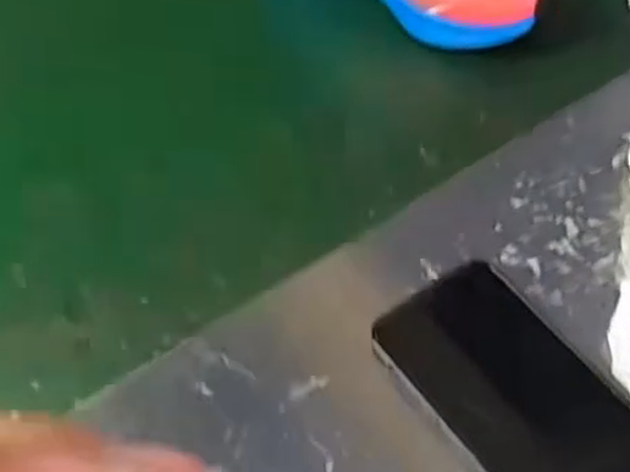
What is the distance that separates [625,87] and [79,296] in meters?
0.341

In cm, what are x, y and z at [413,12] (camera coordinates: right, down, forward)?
(6.8, -14.8, 57.2)

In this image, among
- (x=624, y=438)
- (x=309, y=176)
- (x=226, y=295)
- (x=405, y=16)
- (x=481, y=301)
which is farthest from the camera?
(x=405, y=16)

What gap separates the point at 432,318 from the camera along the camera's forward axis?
39.0 cm

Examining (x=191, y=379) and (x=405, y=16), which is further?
(x=405, y=16)

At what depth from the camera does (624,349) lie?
369 millimetres

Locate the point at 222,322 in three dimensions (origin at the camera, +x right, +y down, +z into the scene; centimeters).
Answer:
(-4.4, 4.4, 42.0)

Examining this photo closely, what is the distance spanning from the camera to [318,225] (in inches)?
19.33

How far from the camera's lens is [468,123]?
0.533 m

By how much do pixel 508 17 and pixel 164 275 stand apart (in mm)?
270

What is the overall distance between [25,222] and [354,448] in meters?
0.262

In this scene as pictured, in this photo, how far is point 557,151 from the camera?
1.520 ft

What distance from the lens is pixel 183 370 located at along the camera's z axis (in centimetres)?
40.5

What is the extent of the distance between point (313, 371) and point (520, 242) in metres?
0.129

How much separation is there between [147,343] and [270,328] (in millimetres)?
74

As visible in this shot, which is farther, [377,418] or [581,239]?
[581,239]

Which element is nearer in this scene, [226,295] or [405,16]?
[226,295]

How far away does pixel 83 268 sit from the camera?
0.491 metres

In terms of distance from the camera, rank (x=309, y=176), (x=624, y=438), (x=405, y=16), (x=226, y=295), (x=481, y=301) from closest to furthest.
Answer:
1. (x=624, y=438)
2. (x=481, y=301)
3. (x=226, y=295)
4. (x=309, y=176)
5. (x=405, y=16)

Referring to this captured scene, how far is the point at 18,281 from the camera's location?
1.612 ft

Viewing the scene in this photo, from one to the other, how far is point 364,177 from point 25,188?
8.07 inches

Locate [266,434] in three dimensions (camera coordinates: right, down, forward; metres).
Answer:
(-0.021, 0.091, 0.378)

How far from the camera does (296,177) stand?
523 mm
